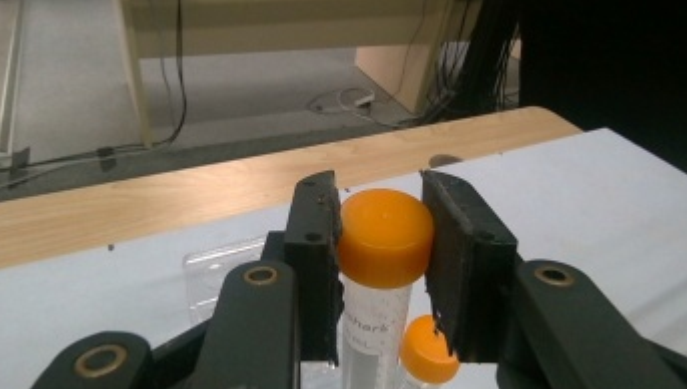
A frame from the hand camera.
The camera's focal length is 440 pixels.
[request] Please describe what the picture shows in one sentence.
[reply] The picture shows a black gripper holding a clear tube with an orange cap above a white-covered table, with a second orange-capped tube nearby and furniture and cables in the background.
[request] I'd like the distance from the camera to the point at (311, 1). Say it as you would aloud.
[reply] One hundred forty-five centimetres
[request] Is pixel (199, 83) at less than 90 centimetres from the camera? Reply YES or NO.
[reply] NO
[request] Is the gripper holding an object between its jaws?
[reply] Yes, the gripper is holding an object between its jaws.
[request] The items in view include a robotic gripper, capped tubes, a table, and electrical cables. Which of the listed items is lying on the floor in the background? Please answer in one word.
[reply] Cables
